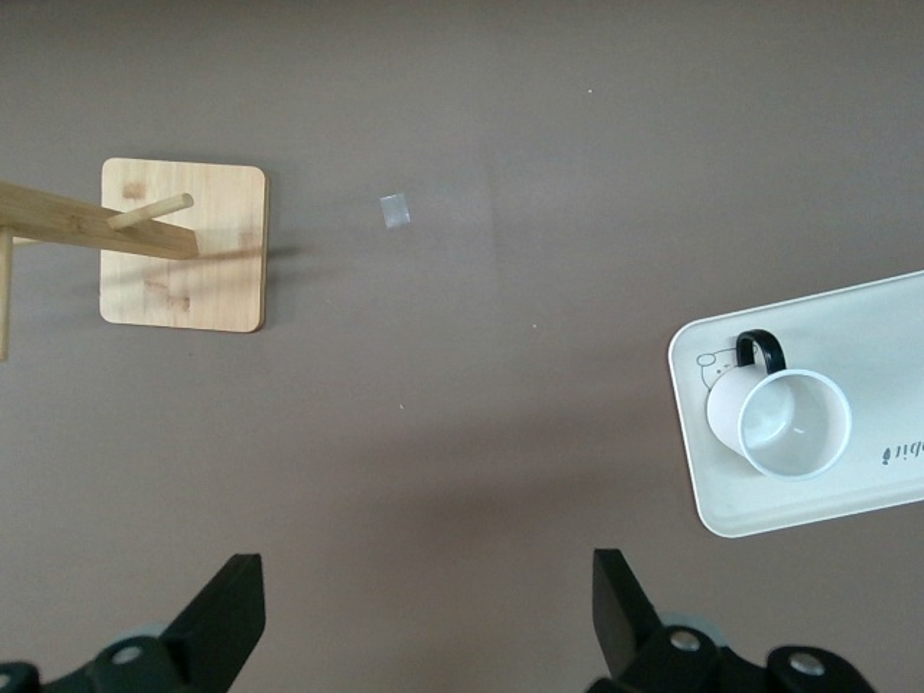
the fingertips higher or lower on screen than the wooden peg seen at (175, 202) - Lower.
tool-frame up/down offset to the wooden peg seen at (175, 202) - 6 inches up.
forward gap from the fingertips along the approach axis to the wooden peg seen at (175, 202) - 9 inches.
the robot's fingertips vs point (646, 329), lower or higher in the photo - Lower.
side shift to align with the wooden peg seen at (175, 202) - 8 inches left.
